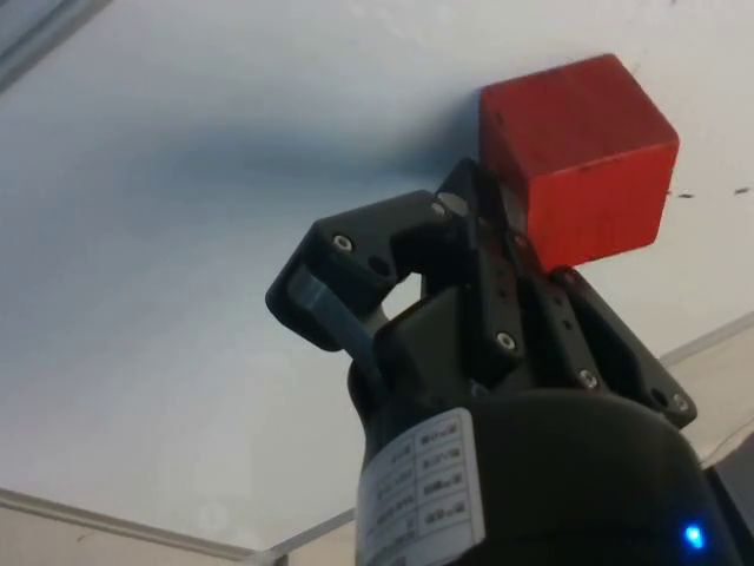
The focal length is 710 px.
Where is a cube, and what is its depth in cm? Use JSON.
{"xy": [579, 153], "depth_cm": 22.1}
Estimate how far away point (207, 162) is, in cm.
25.4
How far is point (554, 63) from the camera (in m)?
0.258
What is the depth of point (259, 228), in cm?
28.5
